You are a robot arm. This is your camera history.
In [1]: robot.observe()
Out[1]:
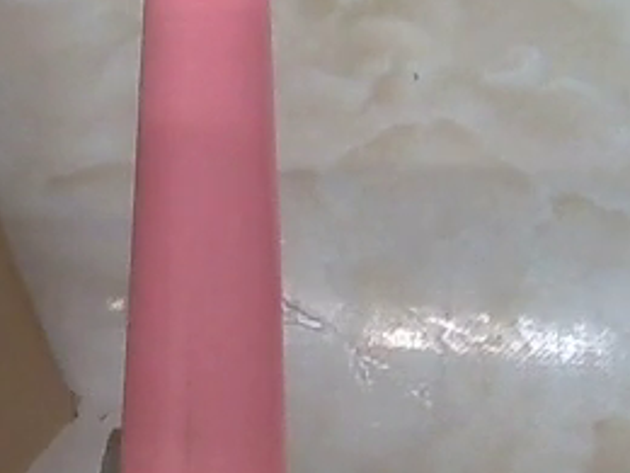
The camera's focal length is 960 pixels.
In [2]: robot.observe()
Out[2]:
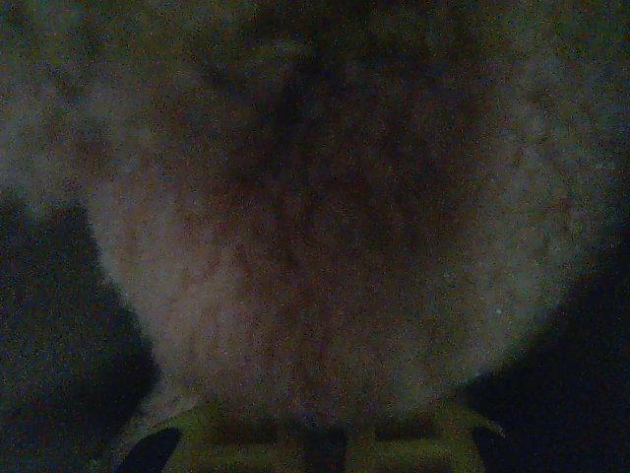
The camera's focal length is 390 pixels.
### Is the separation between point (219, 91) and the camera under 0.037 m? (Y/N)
N

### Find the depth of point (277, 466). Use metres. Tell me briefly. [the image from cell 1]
Maybe 0.073 m.

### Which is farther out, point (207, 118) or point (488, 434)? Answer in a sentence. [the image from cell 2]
Point (207, 118) is further.

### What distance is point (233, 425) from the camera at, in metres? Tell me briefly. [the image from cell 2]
0.067 m or so.

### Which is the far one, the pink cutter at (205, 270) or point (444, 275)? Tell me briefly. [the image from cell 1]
Point (444, 275), I'd say.

